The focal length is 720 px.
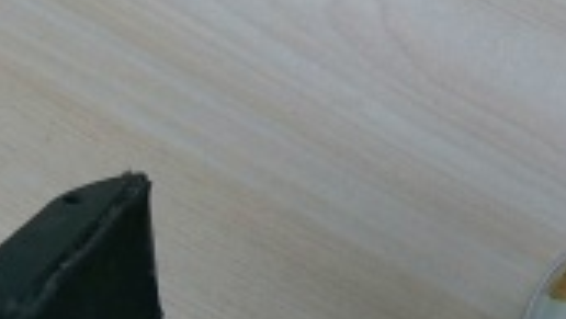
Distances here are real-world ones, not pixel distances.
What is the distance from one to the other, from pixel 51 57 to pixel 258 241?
80 mm

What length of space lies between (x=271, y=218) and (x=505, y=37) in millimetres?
81

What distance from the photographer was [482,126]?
7.35 inches

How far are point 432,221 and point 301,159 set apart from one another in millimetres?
38

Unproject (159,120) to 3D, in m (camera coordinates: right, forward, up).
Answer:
(-0.032, 0.199, 0.011)

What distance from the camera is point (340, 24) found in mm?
201

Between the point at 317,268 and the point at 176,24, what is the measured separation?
0.263ft

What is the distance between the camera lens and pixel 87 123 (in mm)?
201

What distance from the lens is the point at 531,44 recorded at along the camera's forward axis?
191 millimetres

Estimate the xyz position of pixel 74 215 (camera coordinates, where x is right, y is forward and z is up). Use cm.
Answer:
(-2.4, 8.6, -0.7)

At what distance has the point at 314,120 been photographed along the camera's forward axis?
0.635ft

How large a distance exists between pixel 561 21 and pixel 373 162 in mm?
67

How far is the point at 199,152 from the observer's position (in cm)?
19.5

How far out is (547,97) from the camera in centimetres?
18.6

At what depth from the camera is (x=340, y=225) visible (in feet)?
0.60

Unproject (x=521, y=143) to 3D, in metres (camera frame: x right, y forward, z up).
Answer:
(0.063, 0.184, 0.004)

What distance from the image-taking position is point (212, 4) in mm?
208

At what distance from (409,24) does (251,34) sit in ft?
0.14
